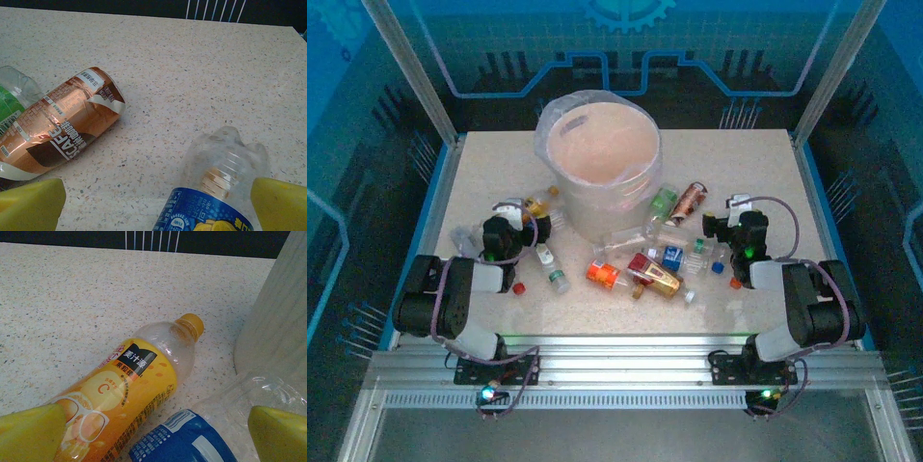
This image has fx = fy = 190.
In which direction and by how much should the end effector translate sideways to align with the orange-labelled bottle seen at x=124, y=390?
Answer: left 2.0cm
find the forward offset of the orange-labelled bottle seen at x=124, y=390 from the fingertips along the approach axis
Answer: 2.7cm
